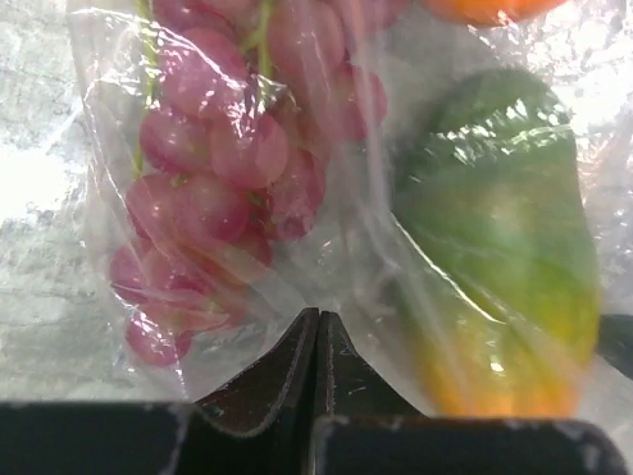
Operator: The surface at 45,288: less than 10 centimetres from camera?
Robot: no
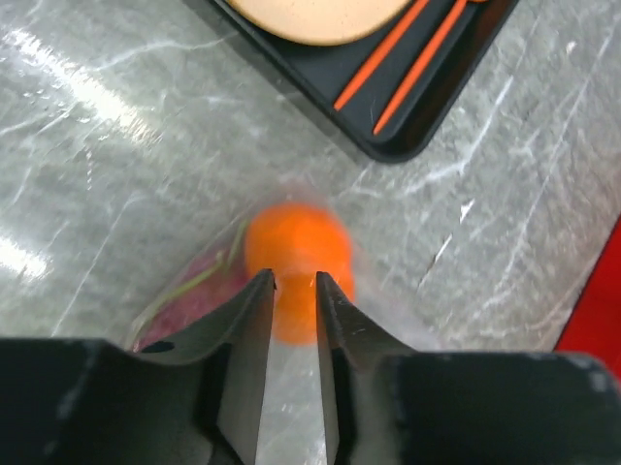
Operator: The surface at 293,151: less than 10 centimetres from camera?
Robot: no
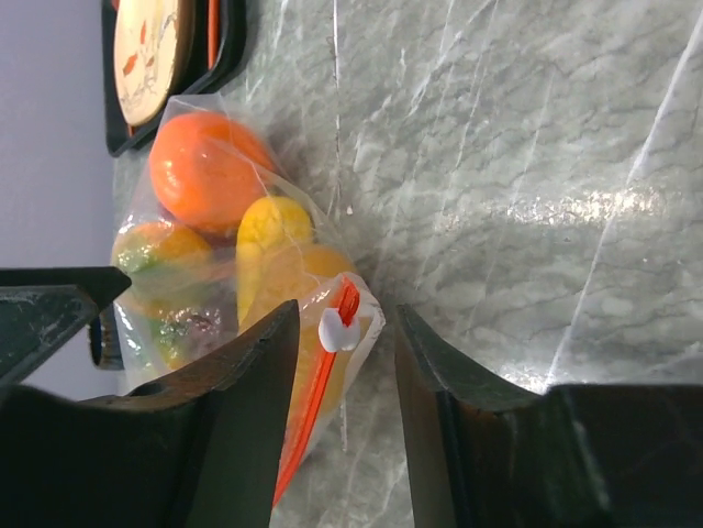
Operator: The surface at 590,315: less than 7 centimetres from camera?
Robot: no
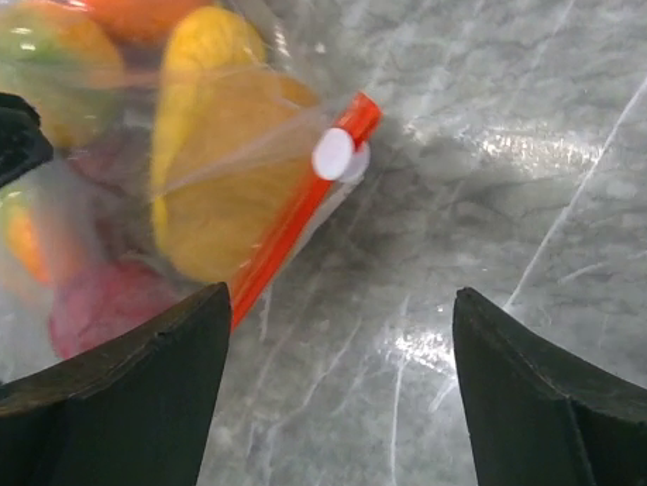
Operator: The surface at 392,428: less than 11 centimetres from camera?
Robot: no
